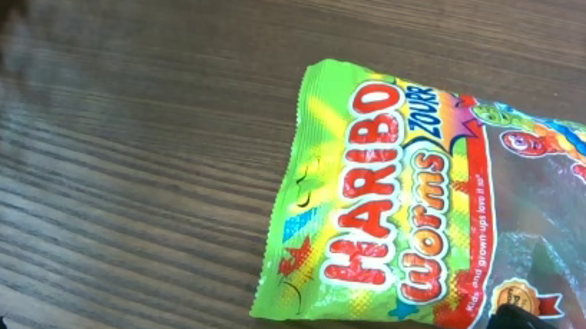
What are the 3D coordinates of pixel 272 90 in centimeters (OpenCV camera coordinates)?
(-1.1, -4.0, 25.1)

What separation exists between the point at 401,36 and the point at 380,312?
175 mm

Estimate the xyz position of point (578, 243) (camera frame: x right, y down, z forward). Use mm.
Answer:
(115, 32, 197)

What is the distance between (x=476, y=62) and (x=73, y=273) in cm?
24.7

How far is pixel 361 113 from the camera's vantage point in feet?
0.740

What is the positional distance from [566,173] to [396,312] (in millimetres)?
101

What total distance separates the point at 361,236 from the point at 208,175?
0.079m

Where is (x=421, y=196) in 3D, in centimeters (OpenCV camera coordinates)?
(5.2, 1.3, 19.4)

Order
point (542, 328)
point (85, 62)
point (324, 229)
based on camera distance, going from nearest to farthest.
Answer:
point (542, 328)
point (324, 229)
point (85, 62)

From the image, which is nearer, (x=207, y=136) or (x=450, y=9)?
(x=207, y=136)

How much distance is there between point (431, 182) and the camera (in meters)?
0.197

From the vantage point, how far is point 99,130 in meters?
0.222

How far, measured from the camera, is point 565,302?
0.606ft

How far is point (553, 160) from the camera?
0.212 m

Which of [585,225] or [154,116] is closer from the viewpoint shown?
[585,225]

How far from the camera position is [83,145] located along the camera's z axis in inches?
8.55

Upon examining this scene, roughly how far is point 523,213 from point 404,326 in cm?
6.7

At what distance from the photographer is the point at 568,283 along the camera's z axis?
0.615 ft

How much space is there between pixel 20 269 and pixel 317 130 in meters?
0.147

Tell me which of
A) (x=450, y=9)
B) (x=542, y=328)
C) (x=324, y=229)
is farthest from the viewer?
(x=450, y=9)

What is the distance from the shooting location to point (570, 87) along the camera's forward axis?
0.943 feet

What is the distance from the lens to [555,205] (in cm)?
20.2

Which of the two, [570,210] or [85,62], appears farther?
[85,62]
